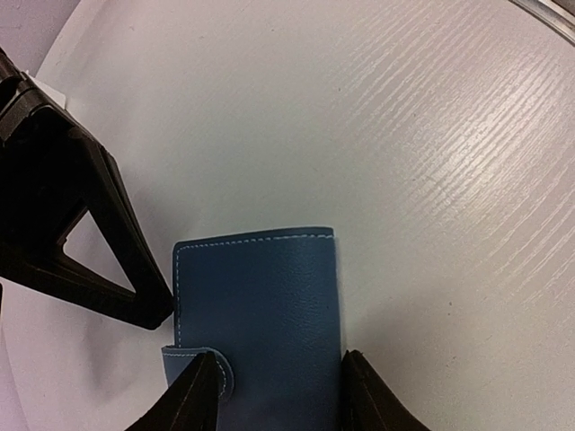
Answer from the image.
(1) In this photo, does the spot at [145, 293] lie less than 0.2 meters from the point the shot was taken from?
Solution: yes
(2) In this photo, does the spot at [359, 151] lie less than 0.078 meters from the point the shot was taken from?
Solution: no
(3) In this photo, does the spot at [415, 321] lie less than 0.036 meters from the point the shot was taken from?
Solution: no
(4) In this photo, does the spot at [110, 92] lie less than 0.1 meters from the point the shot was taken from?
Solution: no
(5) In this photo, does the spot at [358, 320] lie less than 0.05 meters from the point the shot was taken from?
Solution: no
